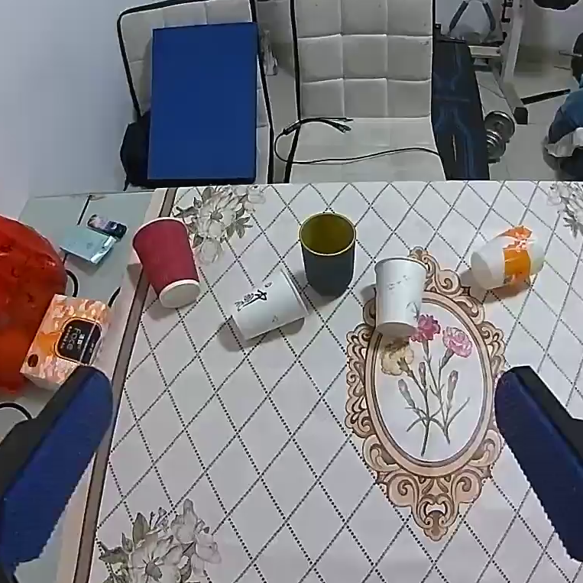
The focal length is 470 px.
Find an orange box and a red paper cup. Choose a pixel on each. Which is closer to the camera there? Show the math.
Orange box: pixel (66, 340), depth ~ 56.2 cm
Red paper cup: pixel (166, 260), depth ~ 62.0 cm
Comparison: 56.2 < 62.0
Answer: orange box
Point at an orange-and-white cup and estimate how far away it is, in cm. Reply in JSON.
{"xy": [508, 257], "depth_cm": 58.0}
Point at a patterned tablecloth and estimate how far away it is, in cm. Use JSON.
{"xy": [267, 447], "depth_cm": 51.2}
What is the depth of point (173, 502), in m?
0.470
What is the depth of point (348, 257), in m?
0.581
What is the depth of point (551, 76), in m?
2.233
